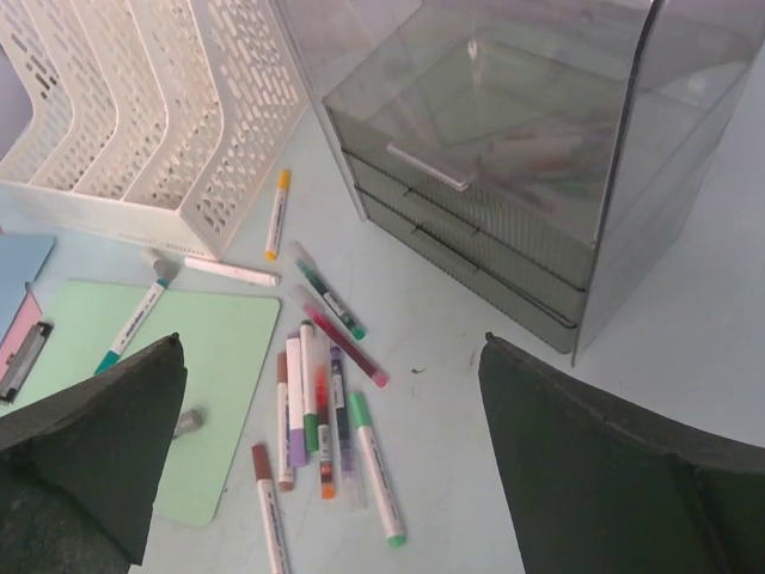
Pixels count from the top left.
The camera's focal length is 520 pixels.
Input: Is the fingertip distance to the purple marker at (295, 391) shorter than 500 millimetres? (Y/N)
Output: Y.
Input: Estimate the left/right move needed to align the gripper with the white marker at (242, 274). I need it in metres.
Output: Left 0.098 metres.
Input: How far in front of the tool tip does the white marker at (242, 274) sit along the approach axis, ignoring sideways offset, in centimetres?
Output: Around 27.2 centimetres.
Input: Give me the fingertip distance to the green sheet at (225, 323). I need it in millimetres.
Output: Around 395 millimetres.
